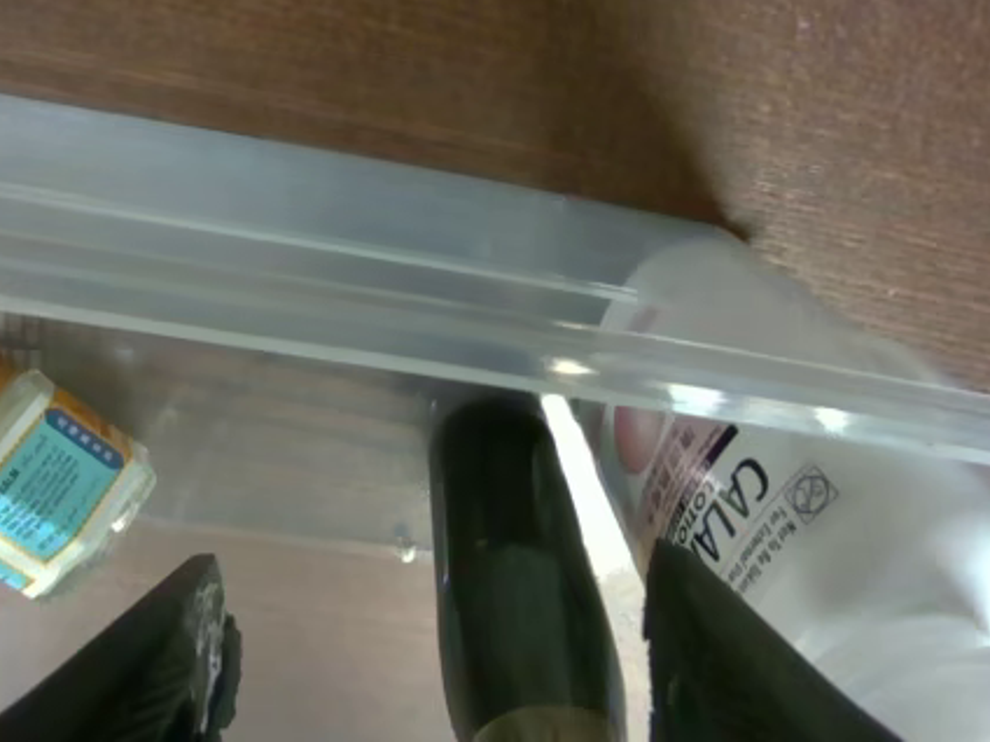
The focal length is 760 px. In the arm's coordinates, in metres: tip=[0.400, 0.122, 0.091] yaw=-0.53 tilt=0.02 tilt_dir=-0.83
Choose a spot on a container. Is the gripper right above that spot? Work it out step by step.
Container: at (269, 290)
Where the gripper would land: (399, 296)
Offset right in the picture: about -0.032 m
Offset up in the picture: about 0.001 m
Picture right, in the arm's axes = (cos(yaw), sin(yaw)) = (cos(-0.53), sin(-0.53)) = (0.863, -0.506)
Picture up, in the arm's axes = (-sin(yaw), cos(yaw)) = (0.506, 0.863)
Move = offset right * picture right + offset up * picture up = -0.032 * (0.863, -0.506) + 0.001 * (0.506, 0.863) = (-0.027, 0.017) m
Target = tip + move = (0.400, 0.122) + (-0.027, 0.017) = (0.373, 0.139) m
Distance to move = sqrt((-0.027)^2 + 0.017^2) = 0.032 m
Lined up (within 0.02 m)? 0.032 >= 0.02, so no
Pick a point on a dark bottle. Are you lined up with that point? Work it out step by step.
Dark bottle: at (535, 691)
Where the gripper would land: (399, 296)
Offset right in the picture: about 0.023 m
Offset up in the picture: about -0.042 m
Picture right, in the arm's axes = (cos(yaw), sin(yaw)) = (cos(-0.53), sin(-0.53)) = (0.863, -0.506)
Picture up, in the arm's axes = (-sin(yaw), cos(yaw)) = (0.506, 0.863)
Move = offset right * picture right + offset up * picture up = 0.023 * (0.863, -0.506) + (-0.042) * (0.506, 0.863) = (-0.001, -0.048) m
Target = tip + move = (0.400, 0.122) + (-0.001, -0.048) = (0.399, 0.074) m
Distance to move = sqrt((-0.001)^2 + (-0.048)^2) = 0.048 m
Lined up (within 0.02 m)? 0.048 >= 0.02, so no
